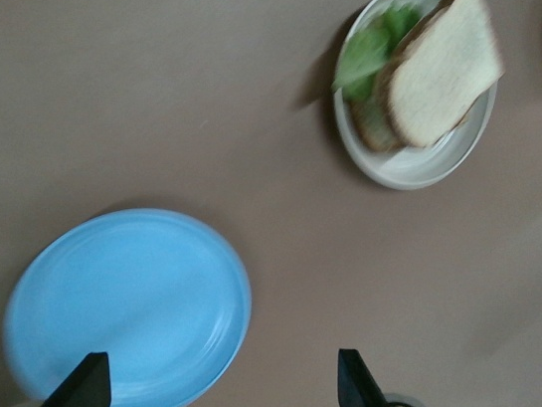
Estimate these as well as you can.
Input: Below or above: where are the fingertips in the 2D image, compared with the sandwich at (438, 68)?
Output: below
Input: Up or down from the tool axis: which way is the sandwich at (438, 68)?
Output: up
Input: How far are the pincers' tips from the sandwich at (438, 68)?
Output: 31.4cm
